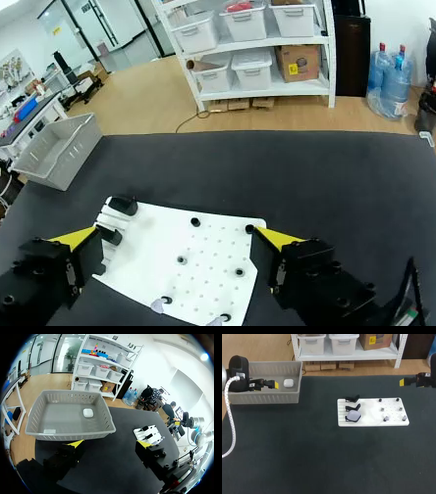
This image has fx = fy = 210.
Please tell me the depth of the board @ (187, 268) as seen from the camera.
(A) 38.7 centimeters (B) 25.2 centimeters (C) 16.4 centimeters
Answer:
(B)
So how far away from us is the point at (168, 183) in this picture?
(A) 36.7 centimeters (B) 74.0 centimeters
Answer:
(A)
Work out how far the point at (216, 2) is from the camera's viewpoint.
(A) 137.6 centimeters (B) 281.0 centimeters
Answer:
(A)
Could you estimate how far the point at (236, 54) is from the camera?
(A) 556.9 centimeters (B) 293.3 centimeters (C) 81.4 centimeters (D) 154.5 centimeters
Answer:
(D)
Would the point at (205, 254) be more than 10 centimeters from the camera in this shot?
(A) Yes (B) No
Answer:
(A)
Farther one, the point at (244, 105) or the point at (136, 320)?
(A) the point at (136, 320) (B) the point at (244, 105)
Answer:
(B)
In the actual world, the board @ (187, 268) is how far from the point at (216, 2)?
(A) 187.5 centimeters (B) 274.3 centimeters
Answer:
(A)
